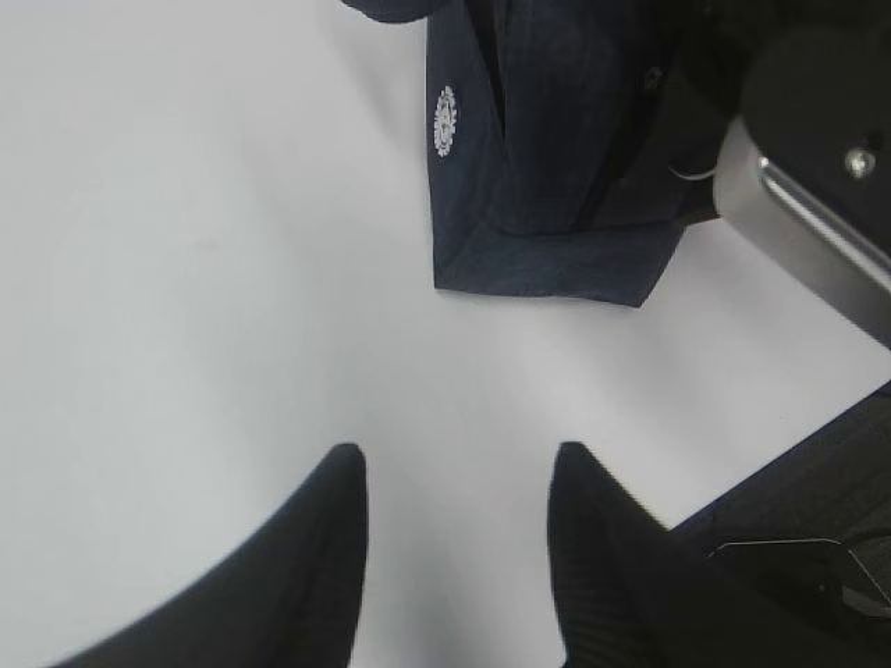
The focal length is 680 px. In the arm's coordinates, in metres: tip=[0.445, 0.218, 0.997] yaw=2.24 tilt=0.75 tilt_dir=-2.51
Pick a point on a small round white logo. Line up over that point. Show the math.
Small round white logo: at (447, 107)
Spot straight below the gripper: (433, 552)
Offset right in the picture ≈ 0.003 m
Offset up in the picture ≈ 0.212 m
Picture right, in the arm's axes = (cos(yaw), sin(yaw)) = (cos(2.24), sin(2.24)) = (-0.620, 0.784)
Picture up, in the arm's axes = (-sin(yaw), cos(yaw)) = (-0.784, -0.620)
Move = offset right × picture right + offset up × picture up = 0.003 × (-0.620, 0.784) + 0.212 × (-0.784, -0.620) = (-0.168, -0.129) m
Goal = tip + move = (0.445, 0.218) + (-0.168, -0.129) = (0.277, 0.089) m
Distance to move = √((-0.168)² + (-0.129)²) = 0.212 m
Already lined up (within 0.02 m)? 0.212 ≥ 0.02, so no
